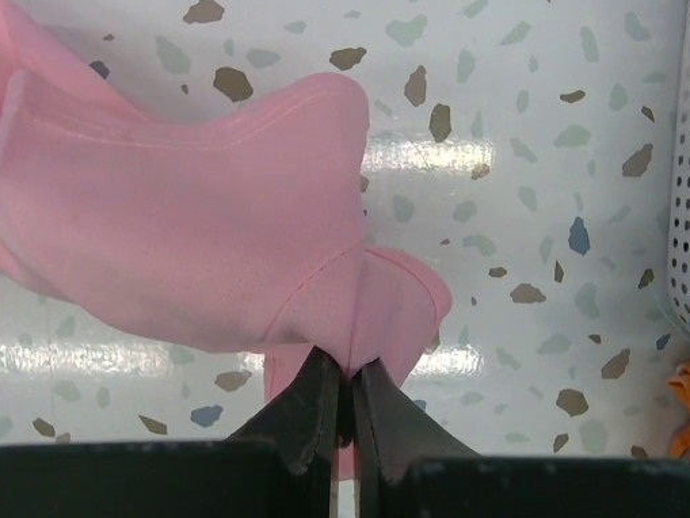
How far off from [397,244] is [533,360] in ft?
0.352

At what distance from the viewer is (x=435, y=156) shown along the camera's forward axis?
0.297 metres

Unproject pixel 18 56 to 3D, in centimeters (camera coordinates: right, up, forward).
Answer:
(-15.0, 9.3, 25.0)

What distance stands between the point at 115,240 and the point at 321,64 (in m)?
0.162

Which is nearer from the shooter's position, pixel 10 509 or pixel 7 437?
pixel 10 509

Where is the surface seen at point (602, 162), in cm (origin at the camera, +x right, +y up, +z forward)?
(14.6, 5.5, 30.2)

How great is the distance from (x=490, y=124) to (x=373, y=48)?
0.247ft

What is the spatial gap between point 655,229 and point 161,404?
0.303 meters

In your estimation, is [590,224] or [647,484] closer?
[647,484]

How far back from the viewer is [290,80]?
288 millimetres

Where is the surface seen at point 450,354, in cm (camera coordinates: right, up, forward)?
(6.2, -5.6, 30.8)

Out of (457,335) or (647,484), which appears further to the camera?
(457,335)

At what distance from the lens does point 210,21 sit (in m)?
0.283

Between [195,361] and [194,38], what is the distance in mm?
173

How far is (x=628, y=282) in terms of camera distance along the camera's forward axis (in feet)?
1.018

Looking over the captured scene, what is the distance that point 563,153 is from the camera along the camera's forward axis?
11.83 inches

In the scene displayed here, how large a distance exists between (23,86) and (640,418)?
0.374 m

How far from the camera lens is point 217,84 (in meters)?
0.286

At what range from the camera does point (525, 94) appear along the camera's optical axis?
0.971 ft

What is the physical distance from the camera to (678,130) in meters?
0.287

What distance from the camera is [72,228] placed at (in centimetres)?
17.7
